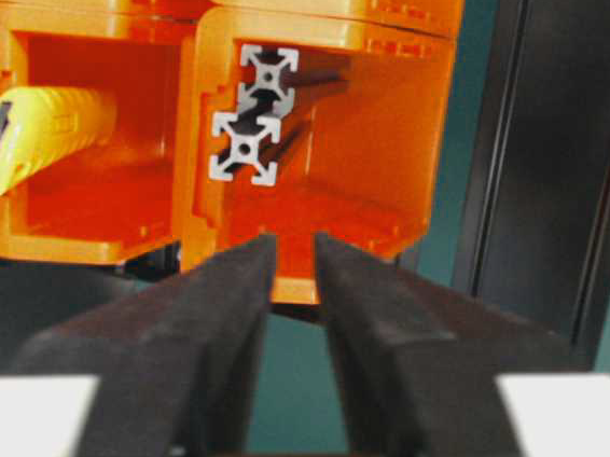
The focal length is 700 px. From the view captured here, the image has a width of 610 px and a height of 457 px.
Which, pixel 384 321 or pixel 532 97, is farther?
pixel 532 97

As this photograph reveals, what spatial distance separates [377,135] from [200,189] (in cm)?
16.4

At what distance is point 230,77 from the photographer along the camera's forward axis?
244mm

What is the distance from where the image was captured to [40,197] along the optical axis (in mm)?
337

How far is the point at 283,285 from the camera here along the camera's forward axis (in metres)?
0.27

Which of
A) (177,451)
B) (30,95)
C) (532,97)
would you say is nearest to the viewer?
(177,451)

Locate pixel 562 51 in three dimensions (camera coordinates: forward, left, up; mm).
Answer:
(358, -130, 90)

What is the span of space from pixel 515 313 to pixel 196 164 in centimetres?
22.5

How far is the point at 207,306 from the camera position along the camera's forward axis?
10.1 cm

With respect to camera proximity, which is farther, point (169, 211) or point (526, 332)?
point (169, 211)

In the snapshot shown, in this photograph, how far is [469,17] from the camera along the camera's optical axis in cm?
37.7

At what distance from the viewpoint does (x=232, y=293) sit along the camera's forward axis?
0.351ft

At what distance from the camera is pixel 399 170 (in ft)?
1.29

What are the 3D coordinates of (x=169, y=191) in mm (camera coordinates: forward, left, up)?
(387, 75, 21)

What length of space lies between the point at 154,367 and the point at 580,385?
4.6 centimetres

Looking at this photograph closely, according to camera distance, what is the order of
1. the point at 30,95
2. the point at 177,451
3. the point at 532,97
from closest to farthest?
the point at 177,451, the point at 30,95, the point at 532,97

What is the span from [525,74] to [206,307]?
311 millimetres

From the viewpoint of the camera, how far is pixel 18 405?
0.226ft

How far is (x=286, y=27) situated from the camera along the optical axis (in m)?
0.24

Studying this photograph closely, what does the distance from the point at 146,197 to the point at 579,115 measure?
0.748ft

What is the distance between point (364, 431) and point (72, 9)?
0.23 meters

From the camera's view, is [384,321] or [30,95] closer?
[384,321]

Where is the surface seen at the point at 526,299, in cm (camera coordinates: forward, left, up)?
(39.3, -12.3, -3.9)
